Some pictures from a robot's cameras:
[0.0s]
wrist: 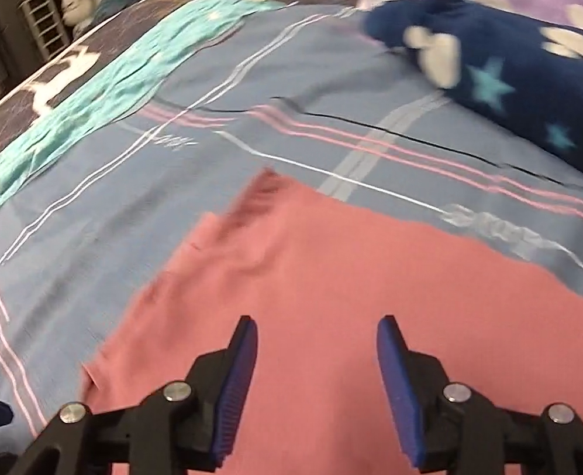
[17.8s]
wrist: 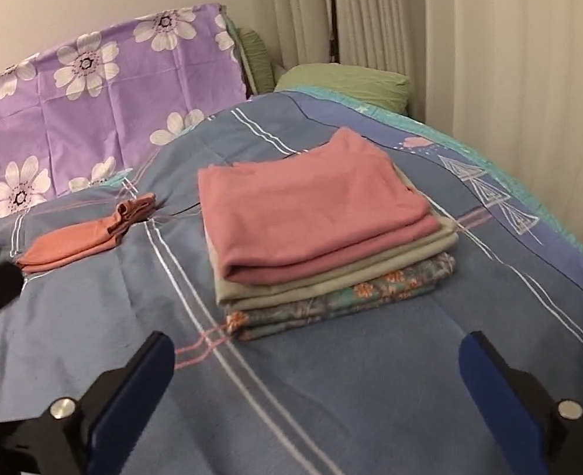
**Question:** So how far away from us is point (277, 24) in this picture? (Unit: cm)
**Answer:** ~131.5 cm.

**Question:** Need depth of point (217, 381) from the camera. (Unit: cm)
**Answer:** ~26.6 cm.

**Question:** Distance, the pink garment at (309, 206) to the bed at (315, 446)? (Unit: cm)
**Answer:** ~19.9 cm.

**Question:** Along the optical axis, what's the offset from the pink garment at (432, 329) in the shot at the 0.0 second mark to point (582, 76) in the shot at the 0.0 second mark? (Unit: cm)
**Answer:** ~4.0 cm.

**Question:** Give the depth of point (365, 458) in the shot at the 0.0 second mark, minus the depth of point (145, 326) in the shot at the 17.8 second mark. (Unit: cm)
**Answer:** -18.7 cm.

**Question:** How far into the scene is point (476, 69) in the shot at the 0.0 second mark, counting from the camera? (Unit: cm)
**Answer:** ~30.0 cm.

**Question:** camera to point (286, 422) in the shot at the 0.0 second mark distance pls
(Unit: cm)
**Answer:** ~15.8 cm.

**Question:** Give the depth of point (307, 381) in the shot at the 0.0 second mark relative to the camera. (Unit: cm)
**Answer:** ~16.9 cm.

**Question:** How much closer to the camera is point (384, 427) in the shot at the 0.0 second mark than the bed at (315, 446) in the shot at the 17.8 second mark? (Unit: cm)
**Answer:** 7.1 cm.

